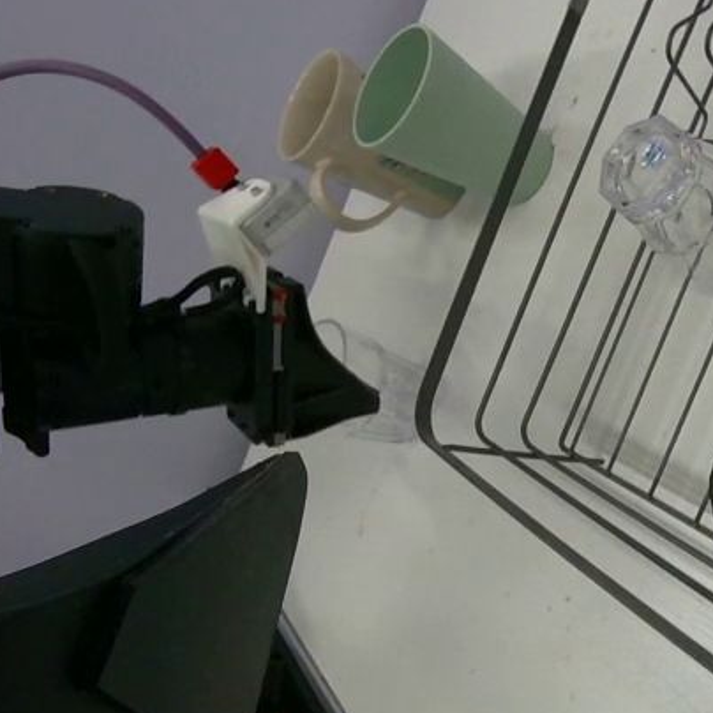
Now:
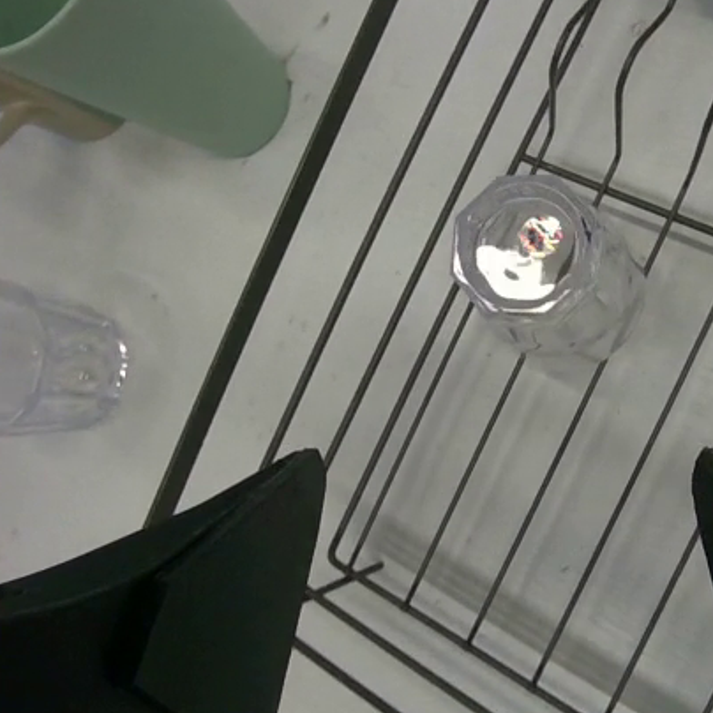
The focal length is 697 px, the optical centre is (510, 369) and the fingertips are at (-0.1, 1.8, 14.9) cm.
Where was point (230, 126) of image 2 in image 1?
[515, 179]
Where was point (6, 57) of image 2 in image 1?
[382, 144]
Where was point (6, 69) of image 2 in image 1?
[384, 156]
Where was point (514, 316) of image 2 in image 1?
[642, 212]
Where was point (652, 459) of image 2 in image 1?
out of view
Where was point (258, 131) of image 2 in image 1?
[533, 181]
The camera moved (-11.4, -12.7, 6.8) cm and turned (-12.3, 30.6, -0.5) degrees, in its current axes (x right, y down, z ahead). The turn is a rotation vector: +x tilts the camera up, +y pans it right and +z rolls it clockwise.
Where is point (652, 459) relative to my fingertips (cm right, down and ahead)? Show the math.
In image 1: out of view, so can't triangulate
Depth ~ 28.7 cm
Right of the camera = (x - centre x) * depth / focal length = (652 - 510) * 28.7 / 697 = 5.8 cm
Down from the camera = (y - centre y) * depth / focal length = (459 - 369) * 28.7 / 697 = 3.7 cm
From the fingertips = (right, down, depth) - fingertips = (5.8, 3.7, 28.7) - (-0.1, 1.8, 14.9) = (5.9, 1.9, 13.8) cm
Would closing now pinch that exact spot? no
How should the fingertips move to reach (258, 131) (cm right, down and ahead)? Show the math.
In image 1: (533, 181)
Lens distortion: small
Corrected for the turn = (533, 181) rotated by (12.3, -30.6, 0.5) degrees = (111, -40)
Parallax in y = -40 - 131 = -171 px
Pixels from centre = -40 - 369 = -409 px
Depth = (focal length * move down - pixels from centre * move ahead) / parallax = (697 * (-12.7) - (-409) * 6.8) / (-171) = (-8851.9 - (-2781.2)) / (-171) = -6070.7 / (-171) = 35.5 cm
Right of the camera = (x - centre x) * depth / focal length = (258 - 510) * 35.5 / 697 = -12.8 cm
Down from the camera = (y - centre y) * depth / focal length = (131 - 369) * 35.5 / 697 = -12.1 cm
From the fingertips = (right, down, depth) - fingertips = (-12.8, -12.1, 35.5) - (-0.1, 1.8, 14.9) = (-12.7, -13.9, 20.6) cm
Would closing now pinch that exact spot? no
